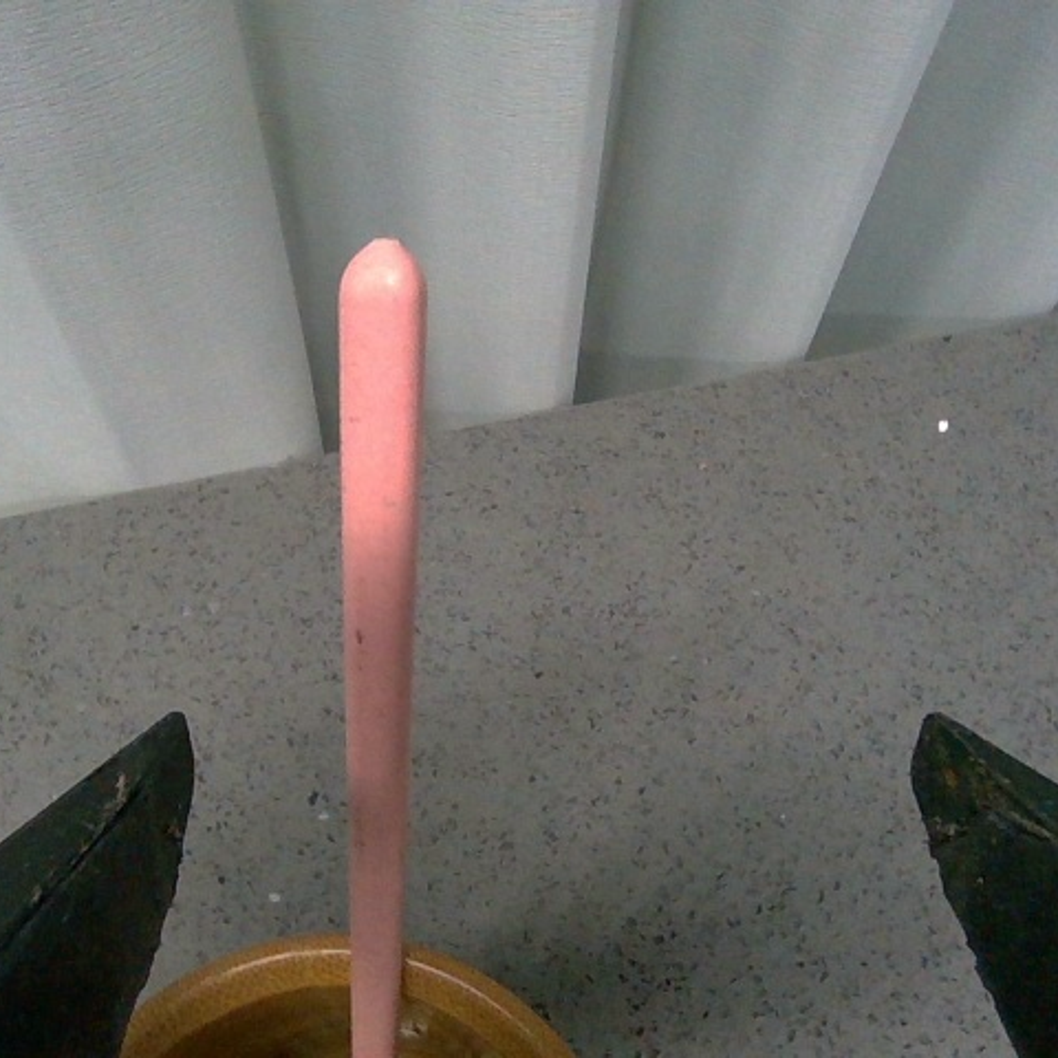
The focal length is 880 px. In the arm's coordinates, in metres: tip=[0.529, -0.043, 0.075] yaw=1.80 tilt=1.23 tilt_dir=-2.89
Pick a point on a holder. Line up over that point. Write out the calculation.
Holder: pixel (311, 1012)
Going straight down, the gripper lands at: (518, 1040)
Error right in the image ≈ -0.031 m
Error up in the image ≈ -0.018 m (measured in the arm's xy plane; from this camera angle, the point appears above the landing spot)
Image right, in the arm's axes = (cos(yaw), sin(yaw)) = (cos(1.80), sin(1.80)) = (-0.227, 0.974)
Image up, in the arm's axes = (-sin(yaw), cos(yaw)) = (-0.974, -0.227)
Move = error right × image right + error up × image up = -0.031 × (-0.227, 0.974) + (-0.018) × (-0.974, -0.227) = (0.025, -0.026) m
Goal = tip + move = (0.529, -0.043) + (0.025, -0.026) = (0.554, -0.069) m
Distance to move = √(0.025² + (-0.026)²) = 0.036 m
Lined up already (within 0.02 m)? 0.036 ≥ 0.02, so no
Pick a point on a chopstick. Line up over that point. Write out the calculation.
Chopstick: pixel (380, 620)
Going straight down, the gripper lands at: (518, 1040)
Error right in the image ≈ -0.016 m
Error up in the image ≈ 0.005 m
Image right, in the arm's axes = (cos(yaw), sin(yaw)) = (cos(1.80), sin(1.80)) = (-0.227, 0.974)
Image up, in the arm's axes = (-sin(yaw), cos(yaw)) = (-0.974, -0.227)
Move = error right × image right + error up × image up = -0.016 × (-0.227, 0.974) + 0.005 × (-0.974, -0.227) = (-0.001, -0.017) m
Goal = tip + move = (0.529, -0.043) + (-0.001, -0.017) = (0.528, -0.060) m
Distance to move = √((-0.001)² + (-0.017)²) = 0.017 m
Lined up already (within 0.02 m)? 0.017 < 0.02, so yes
